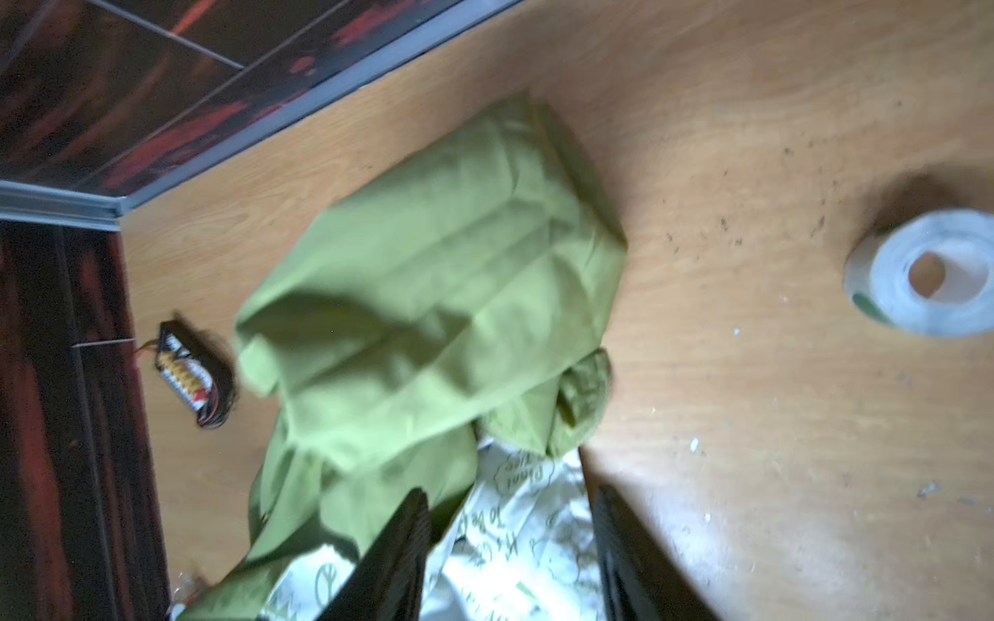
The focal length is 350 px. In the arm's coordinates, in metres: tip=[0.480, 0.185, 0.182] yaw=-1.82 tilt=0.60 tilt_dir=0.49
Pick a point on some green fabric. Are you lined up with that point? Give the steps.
Green fabric: at (426, 322)
Where the gripper would land if it went straight down: (597, 378)
Offset right in the picture ~ -0.060 m
Offset up in the picture ~ 0.041 m
Picture right, in the arm's axes = (cos(yaw), sin(yaw)) = (cos(-1.82), sin(-1.82)) = (-0.247, -0.969)
Picture up, in the arm's axes = (-sin(yaw), cos(yaw)) = (0.969, -0.247)
Move = offset right * picture right + offset up * picture up = -0.060 * (-0.247, -0.969) + 0.041 * (0.969, -0.247) = (0.055, 0.048) m
Goal = tip + move = (0.480, 0.185) + (0.055, 0.048) = (0.535, 0.233) m
Length of the move = sqrt(0.055**2 + 0.048**2) = 0.073 m
Lined up (within 0.02 m)? 0.073 >= 0.02, so no
